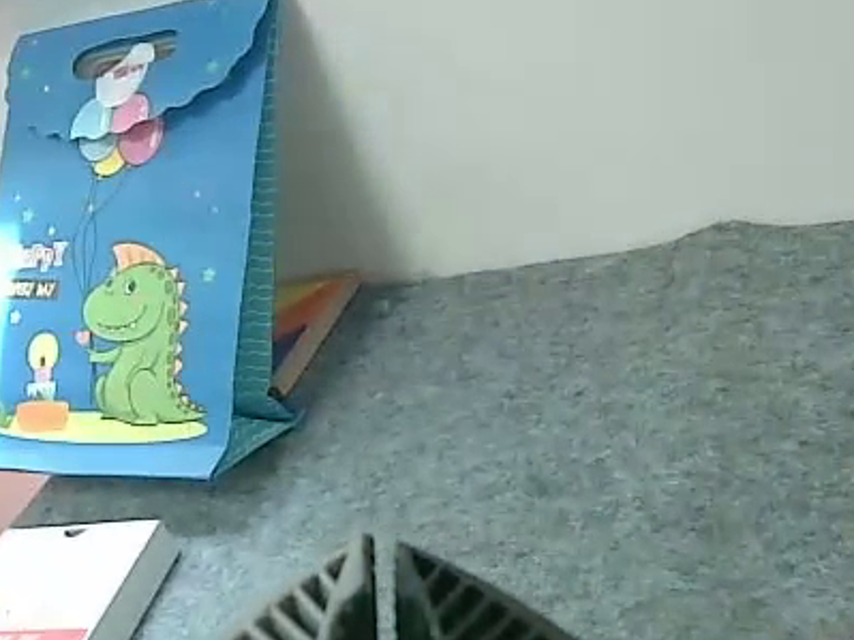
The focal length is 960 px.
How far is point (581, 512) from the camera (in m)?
0.40
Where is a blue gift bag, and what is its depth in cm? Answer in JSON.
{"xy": [120, 352], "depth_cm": 51.2}
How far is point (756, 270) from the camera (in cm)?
49.2
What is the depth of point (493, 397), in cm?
48.4
